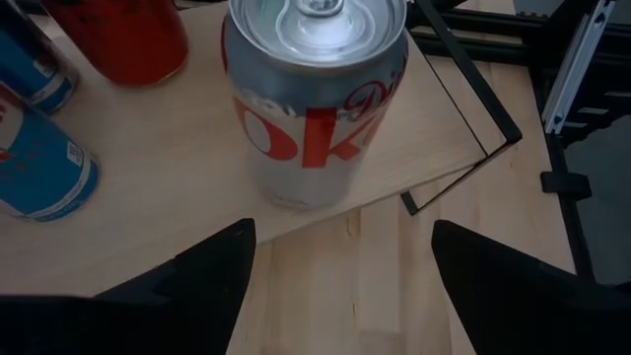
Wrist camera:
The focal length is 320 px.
the silver Diet Coke can at column 315, row 94 observed depth - 9 centimeters
tool-frame up/down offset to the silver Diet Coke can at column 315, row 94 - up: 5 centimeters
lateral correction for the silver Diet Coke can at column 315, row 94 - left: 1 centimeter
